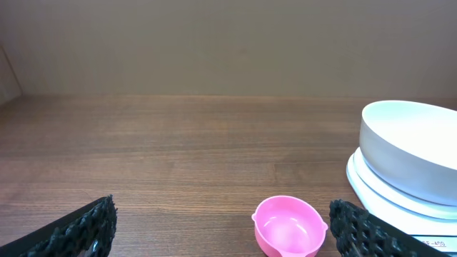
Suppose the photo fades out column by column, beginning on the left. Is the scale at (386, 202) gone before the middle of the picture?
No
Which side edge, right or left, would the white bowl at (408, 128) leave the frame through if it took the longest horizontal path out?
Left
